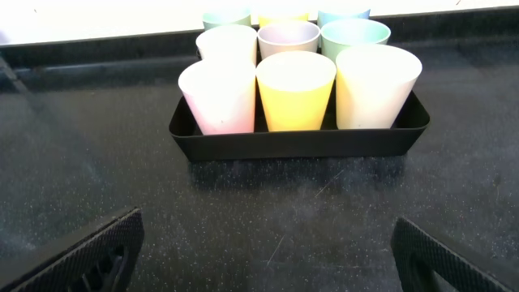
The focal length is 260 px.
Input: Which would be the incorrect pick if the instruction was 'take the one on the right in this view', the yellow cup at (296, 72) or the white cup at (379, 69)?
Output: The yellow cup
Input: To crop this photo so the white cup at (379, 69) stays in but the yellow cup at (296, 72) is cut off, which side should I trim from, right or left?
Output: Left
